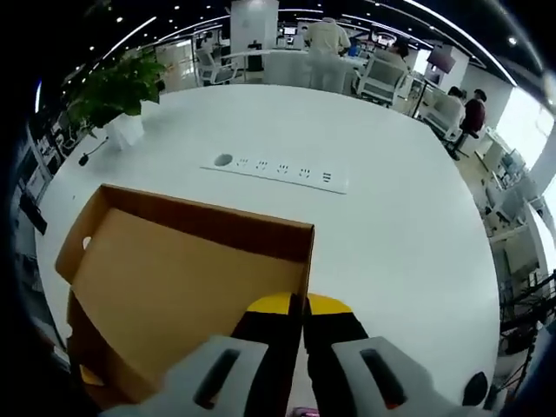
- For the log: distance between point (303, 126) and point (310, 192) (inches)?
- It's about 9.5in.
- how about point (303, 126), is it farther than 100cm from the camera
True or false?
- False.
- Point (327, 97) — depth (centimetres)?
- Depth: 63.8cm.
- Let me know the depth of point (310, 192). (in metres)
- 0.319m.
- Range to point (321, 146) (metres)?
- Somewhere near 0.406m.
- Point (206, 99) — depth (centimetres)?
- It's about 60.6cm away.
